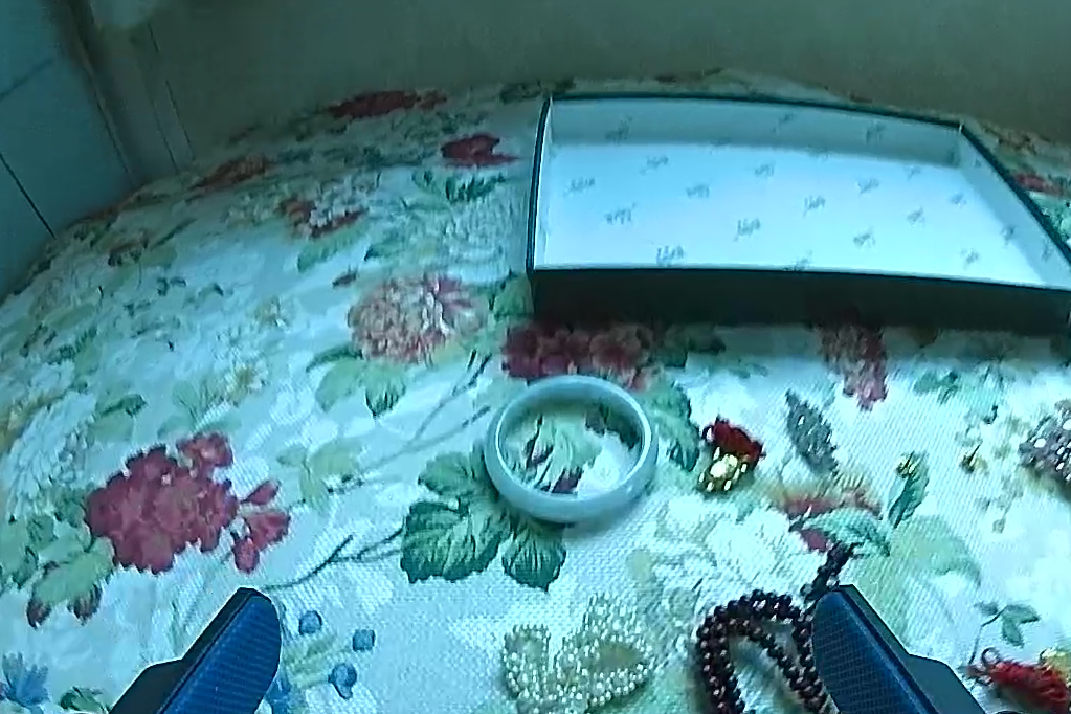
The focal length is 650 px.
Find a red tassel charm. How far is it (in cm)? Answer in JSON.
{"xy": [1039, 687], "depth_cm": 16.9}
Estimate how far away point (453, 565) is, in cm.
23.4
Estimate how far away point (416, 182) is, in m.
0.416
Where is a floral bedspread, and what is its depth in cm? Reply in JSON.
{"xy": [247, 375], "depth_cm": 30.6}
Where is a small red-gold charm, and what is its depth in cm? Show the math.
Position in the image: (736, 450)
Endpoints: (700, 487), (743, 428)
Span in pixels = √((743 - 700)² + (487 - 428)²) = 73 px
Real span ≈ 2.9 cm
Distance from the camera = focal length · real span / span in pixels = 650 · 2.9 / 73 = 25.8 cm
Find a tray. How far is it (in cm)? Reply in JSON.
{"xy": [678, 209], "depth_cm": 37.0}
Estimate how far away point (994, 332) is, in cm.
29.4
